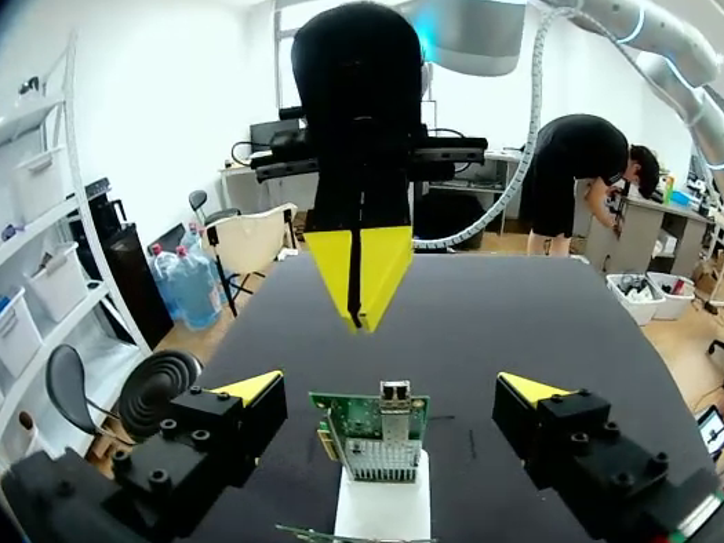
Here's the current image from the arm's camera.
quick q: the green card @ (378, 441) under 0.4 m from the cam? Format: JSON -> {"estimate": true}
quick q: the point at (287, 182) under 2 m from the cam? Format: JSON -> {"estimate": false}
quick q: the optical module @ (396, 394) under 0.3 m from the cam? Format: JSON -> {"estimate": true}
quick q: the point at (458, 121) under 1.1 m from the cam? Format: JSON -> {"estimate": false}
